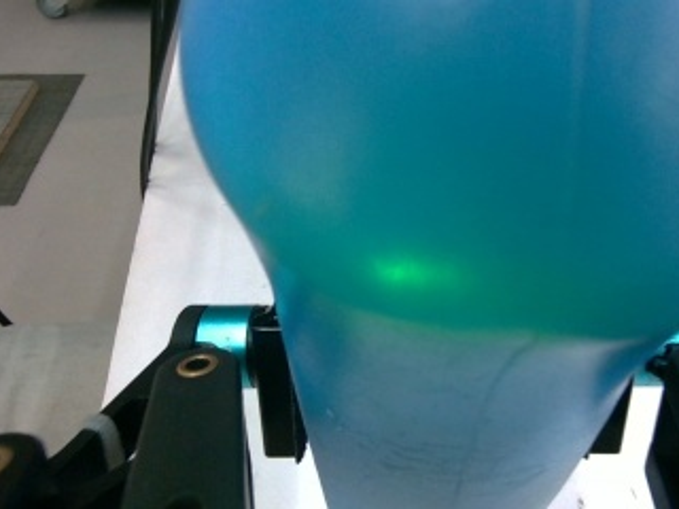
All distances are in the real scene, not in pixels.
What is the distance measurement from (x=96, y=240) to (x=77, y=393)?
40.09 inches

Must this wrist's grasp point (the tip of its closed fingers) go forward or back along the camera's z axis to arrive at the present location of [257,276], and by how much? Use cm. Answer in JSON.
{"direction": "forward", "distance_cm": 20.4}

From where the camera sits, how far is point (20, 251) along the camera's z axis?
4.240 ft

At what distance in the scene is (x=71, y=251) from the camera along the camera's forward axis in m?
1.285

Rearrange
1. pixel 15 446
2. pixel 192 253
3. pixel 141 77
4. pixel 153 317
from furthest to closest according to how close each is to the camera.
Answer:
pixel 141 77 > pixel 192 253 > pixel 153 317 > pixel 15 446

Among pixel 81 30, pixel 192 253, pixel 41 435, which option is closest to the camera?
pixel 192 253

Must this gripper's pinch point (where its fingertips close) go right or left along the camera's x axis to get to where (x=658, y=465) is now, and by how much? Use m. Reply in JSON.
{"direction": "right", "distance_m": 0.031}

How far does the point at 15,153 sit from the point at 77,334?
1.417 m

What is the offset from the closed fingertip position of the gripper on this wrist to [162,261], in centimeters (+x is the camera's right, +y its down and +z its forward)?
(-13.8, -0.1, 21.4)

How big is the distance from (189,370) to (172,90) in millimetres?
434

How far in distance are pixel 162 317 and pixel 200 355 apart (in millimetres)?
243

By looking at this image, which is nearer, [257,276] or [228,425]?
[228,425]

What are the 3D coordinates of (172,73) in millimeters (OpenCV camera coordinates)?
(-157, -173, 451)

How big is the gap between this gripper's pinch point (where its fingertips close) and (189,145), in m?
0.338

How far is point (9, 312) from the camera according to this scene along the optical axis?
3.842 feet

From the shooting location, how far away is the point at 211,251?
13.00 inches

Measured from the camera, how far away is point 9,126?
5.379ft

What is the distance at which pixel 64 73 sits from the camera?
6.028ft

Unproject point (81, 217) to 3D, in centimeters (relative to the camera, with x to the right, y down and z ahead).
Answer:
(-72.6, -10.5, 136.3)

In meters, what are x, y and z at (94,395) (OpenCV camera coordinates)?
(-0.204, 0.118, 0.403)

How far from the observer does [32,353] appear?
418 mm

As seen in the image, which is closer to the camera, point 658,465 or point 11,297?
point 658,465

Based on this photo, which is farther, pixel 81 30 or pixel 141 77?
pixel 81 30

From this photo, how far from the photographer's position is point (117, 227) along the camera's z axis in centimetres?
133.6

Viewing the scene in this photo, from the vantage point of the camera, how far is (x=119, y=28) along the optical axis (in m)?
2.061

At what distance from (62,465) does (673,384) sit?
0.085 meters
